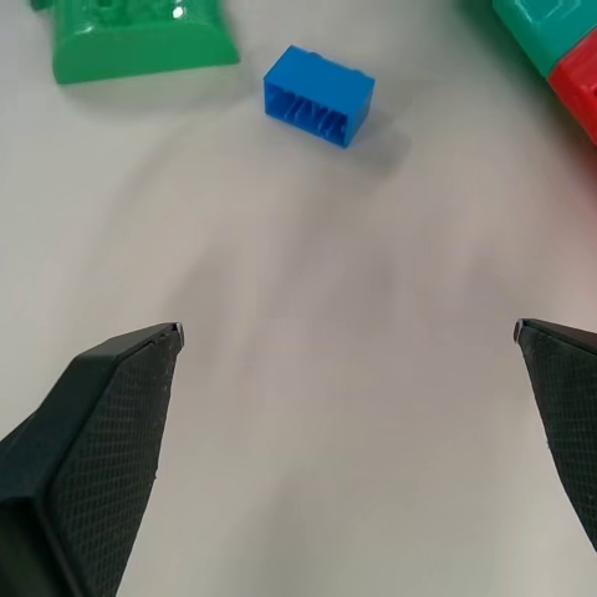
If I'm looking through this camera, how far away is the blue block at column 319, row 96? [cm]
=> 16.5
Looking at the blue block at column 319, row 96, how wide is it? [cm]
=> 2.5
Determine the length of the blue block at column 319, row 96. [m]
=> 0.038
